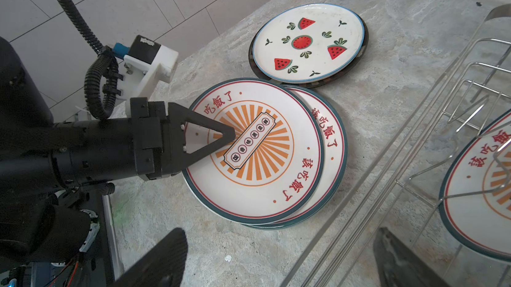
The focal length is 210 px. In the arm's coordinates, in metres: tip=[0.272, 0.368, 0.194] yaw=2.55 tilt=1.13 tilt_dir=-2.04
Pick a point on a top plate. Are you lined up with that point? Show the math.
Top plate: pixel (278, 178)
Going straight down, the gripper lands at: (310, 269)
Gap right in the image ≈ -0.027 m
Gap up in the image ≈ 0.084 m
Image right, in the arm's axes = (cos(yaw), sin(yaw)) = (cos(2.55), sin(2.55)) = (-0.830, 0.558)
Image up, in the arm's axes = (-sin(yaw), cos(yaw)) = (-0.558, -0.830)
Move = gap right × image right + gap up × image up = -0.027 × (-0.830, 0.558) + 0.084 × (-0.558, -0.830) = (-0.024, -0.085) m
Target = tip + move = (0.272, 0.368) + (-0.024, -0.085) = (0.248, 0.283) m
Distance to move = √((-0.024)² + (-0.085)²) = 0.088 m
Lined up (within 0.02 m)? 0.088 ≥ 0.02, so no
